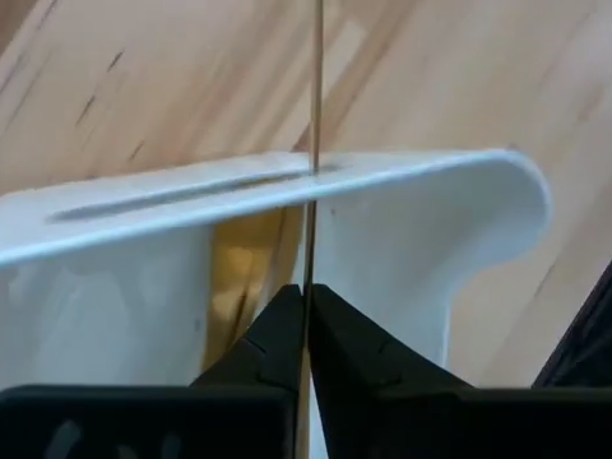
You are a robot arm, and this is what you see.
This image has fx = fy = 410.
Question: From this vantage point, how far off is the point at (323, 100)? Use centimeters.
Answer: It's roughly 15.2 centimeters from the lens.

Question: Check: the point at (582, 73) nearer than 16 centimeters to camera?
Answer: No

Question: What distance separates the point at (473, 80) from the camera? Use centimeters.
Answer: It's about 18.4 centimeters away.

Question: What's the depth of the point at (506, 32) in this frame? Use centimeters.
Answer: 18.6 centimeters from the camera.

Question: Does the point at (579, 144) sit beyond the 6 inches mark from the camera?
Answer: Yes

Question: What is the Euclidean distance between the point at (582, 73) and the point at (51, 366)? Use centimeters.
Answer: Approximately 26.7 centimeters.

